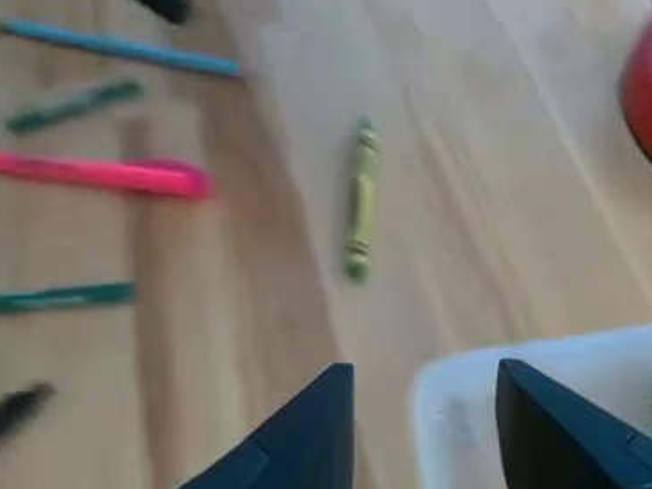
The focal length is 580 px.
Up or down in image to aim the fingers at the thin yellow-green pencil at (366, 144)	up
TCP approach distance the pen at (105, 294)	6.0 inches
the thin yellow-green pencil at (366, 144) distance from lens	11.5 inches
